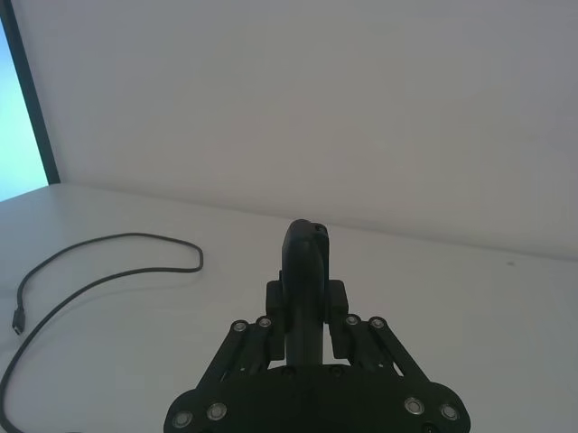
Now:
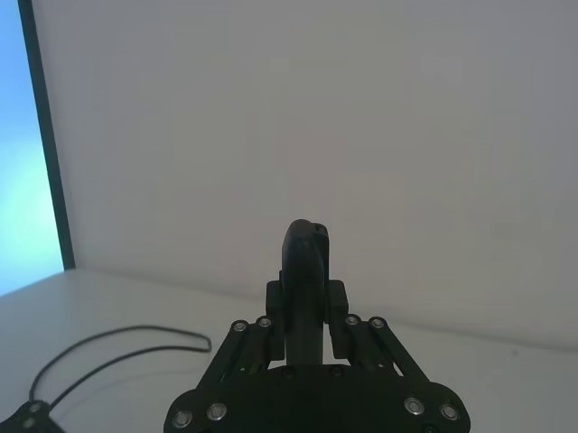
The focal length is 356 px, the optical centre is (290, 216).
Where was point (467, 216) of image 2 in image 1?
[475, 125]
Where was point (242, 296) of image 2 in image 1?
[235, 211]
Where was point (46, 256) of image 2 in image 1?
[29, 173]
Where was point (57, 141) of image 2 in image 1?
[25, 41]
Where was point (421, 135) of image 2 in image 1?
[433, 30]
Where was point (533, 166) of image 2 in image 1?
[555, 66]
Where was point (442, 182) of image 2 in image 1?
[452, 86]
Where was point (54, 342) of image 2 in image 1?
[41, 251]
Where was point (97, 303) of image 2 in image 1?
[84, 216]
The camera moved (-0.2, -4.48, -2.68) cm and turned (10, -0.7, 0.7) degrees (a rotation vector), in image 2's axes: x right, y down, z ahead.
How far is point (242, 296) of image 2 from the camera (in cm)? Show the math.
Same point in image 1: (235, 211)
Lens distortion: small
With the camera's turn undone = (235, 211) rotated by (-10, 0.7, -0.7) degrees = (239, 274)
Disparity in y = 274 - 296 = -22 px
Pixels from centre = 274 - 216 = 58 px
Depth = (focal length * move down - pixels from centre * move ahead) / disparity = (356 * (-4.48) - 58 * (-2.68)) / (-22) = (-1594.88 - (-155.44)) / (-22) = -1439.44 / (-22) = 65.4 cm
